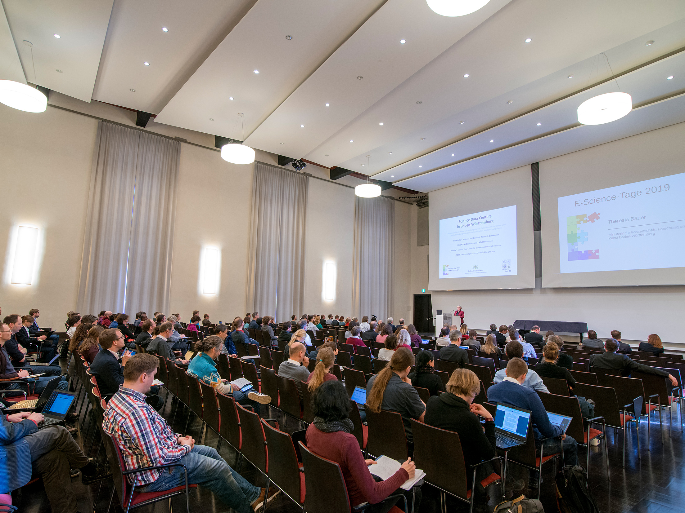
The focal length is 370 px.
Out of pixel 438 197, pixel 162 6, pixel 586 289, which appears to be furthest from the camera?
pixel 438 197

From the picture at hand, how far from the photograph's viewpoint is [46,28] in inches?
278

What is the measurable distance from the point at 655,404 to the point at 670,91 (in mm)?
8074

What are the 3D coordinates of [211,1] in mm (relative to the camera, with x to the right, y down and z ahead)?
(-2369, -4606, 6675)

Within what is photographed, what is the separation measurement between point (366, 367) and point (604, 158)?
10.6 m

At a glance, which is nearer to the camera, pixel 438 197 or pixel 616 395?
pixel 616 395

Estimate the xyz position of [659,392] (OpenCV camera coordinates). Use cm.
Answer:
(396, 170, 478)

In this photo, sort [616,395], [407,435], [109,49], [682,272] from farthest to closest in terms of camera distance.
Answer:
[682,272], [109,49], [616,395], [407,435]

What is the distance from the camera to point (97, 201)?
423 inches

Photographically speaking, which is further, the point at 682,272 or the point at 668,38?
the point at 682,272

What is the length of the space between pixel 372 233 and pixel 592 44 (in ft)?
37.3

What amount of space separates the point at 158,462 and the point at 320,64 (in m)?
8.24

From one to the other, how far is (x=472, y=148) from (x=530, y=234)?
143 inches

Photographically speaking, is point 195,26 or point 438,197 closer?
point 195,26

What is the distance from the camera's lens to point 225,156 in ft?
31.8

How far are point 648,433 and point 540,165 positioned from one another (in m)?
10.7

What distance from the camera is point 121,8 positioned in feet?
22.0

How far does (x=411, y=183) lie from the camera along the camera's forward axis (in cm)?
1571

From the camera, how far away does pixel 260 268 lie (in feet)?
45.4

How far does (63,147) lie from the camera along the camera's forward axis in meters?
10.4

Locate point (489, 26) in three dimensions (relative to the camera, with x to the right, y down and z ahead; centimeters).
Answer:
(269, -423, 692)

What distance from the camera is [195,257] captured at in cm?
1248

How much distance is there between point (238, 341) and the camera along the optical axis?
6.76 m
